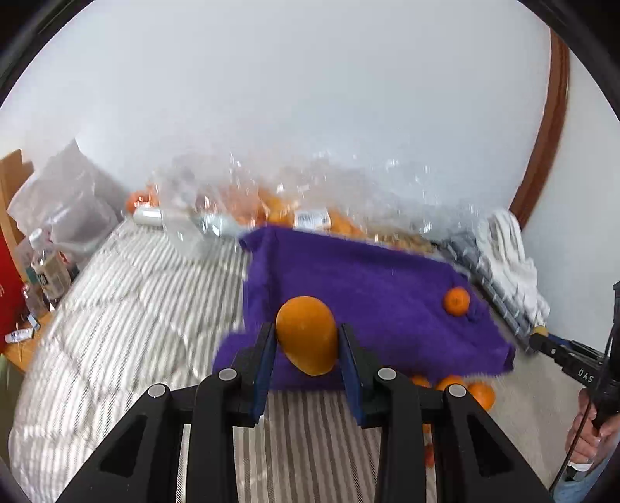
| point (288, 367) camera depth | 6.4 inches |
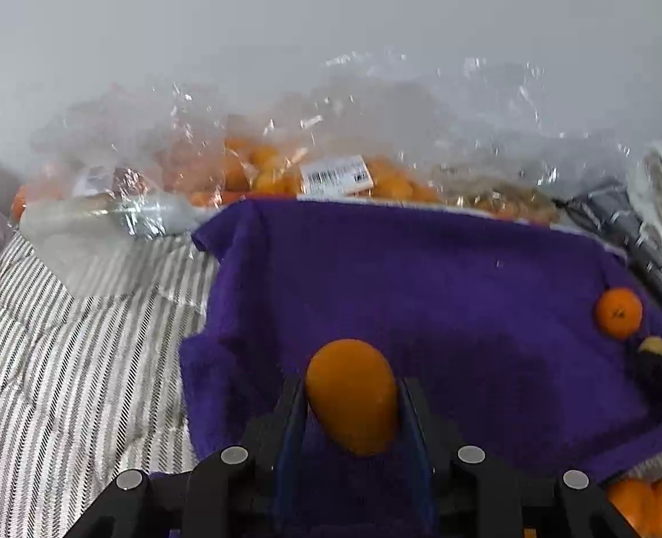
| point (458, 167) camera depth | 12.5 inches |
